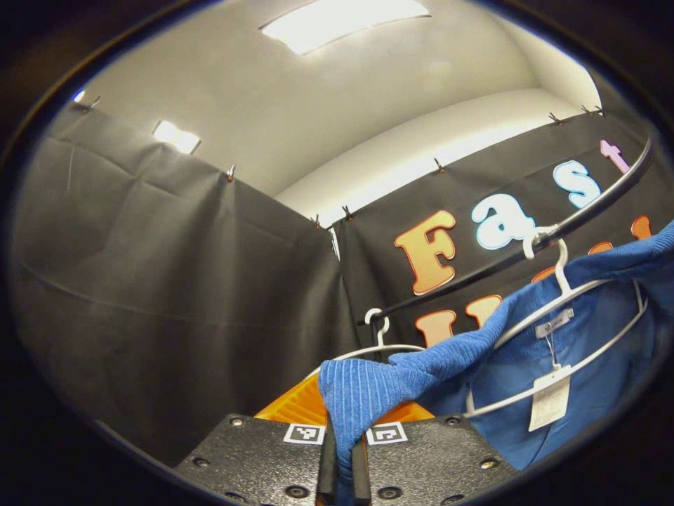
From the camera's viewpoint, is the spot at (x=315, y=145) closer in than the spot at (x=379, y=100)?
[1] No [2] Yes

1

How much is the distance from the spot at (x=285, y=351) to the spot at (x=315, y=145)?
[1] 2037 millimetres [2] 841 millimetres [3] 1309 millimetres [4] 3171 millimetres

1

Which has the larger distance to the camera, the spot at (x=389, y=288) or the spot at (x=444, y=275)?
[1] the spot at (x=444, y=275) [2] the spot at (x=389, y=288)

2

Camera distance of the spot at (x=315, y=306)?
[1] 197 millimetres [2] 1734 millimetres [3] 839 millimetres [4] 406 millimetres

3

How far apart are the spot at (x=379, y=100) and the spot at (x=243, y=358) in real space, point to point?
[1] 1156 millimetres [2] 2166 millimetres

2

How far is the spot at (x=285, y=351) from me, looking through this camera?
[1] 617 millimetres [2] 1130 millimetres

1

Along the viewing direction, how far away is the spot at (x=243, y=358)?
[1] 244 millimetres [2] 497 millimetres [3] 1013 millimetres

2

